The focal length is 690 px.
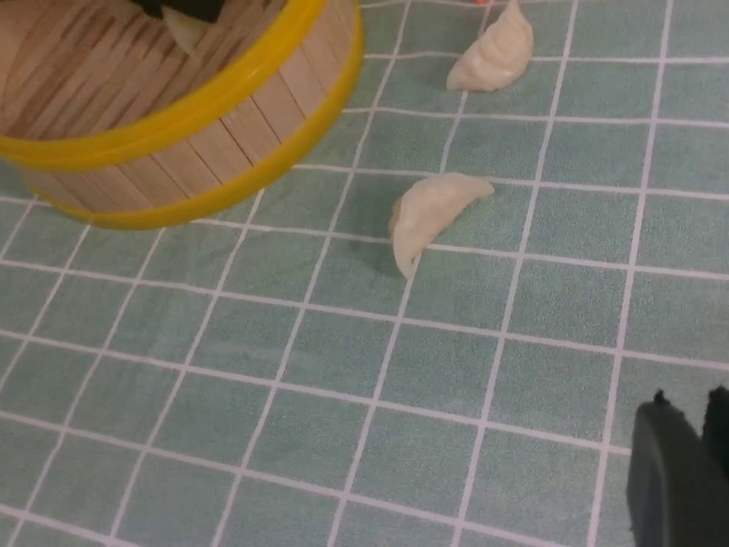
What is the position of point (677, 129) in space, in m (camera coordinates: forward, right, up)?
(0.315, 0.147, 0.068)

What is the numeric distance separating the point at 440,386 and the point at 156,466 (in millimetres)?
132

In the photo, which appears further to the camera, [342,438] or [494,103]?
[494,103]

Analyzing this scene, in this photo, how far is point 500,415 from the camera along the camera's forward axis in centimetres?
27.6

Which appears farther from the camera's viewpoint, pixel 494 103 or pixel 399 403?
pixel 494 103

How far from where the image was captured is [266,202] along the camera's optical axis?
1.220 feet

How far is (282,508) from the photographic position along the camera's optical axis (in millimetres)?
286

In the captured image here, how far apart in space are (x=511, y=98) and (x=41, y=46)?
0.297 metres

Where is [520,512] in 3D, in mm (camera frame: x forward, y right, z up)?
(256, 59, -91)

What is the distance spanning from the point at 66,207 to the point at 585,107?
0.280 metres

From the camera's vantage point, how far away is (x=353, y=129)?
37.8 cm

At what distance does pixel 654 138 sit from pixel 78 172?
0.904 ft

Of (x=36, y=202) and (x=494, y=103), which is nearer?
(x=494, y=103)

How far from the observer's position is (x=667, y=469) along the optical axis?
0.285 ft

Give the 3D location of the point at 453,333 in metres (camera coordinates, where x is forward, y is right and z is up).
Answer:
(0.300, 0.039, -0.027)

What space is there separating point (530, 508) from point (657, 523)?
18.7cm

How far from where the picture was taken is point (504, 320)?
0.971ft

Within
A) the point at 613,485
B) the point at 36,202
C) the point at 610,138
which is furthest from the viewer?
the point at 36,202

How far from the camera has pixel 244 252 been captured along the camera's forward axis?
1.177 feet

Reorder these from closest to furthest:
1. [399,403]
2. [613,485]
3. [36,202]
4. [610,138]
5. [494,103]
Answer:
[613,485] < [399,403] < [610,138] < [494,103] < [36,202]

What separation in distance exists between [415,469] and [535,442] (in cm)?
4.9

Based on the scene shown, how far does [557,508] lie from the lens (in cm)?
25.3

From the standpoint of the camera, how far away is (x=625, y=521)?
243 mm
